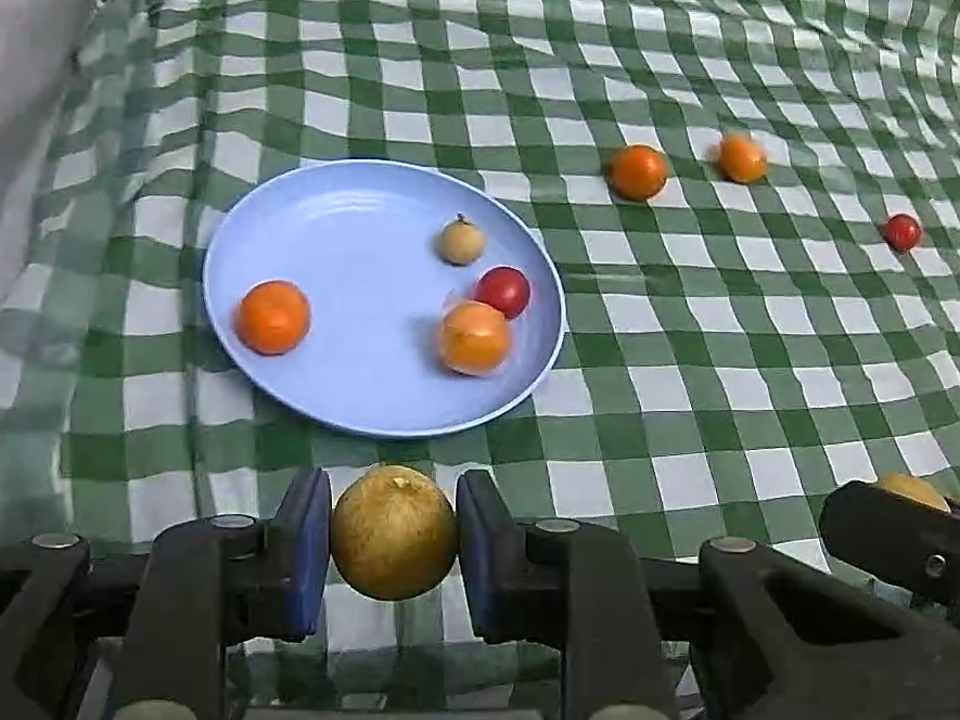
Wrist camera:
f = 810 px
The red tomato located at (501, 290), compared to the red fruit located at (898, 231), appears on the left side in the image.
Horizontally in the image, the red tomato located at (501, 290) is, relative to the blue plate located at (350, 231), to the right.
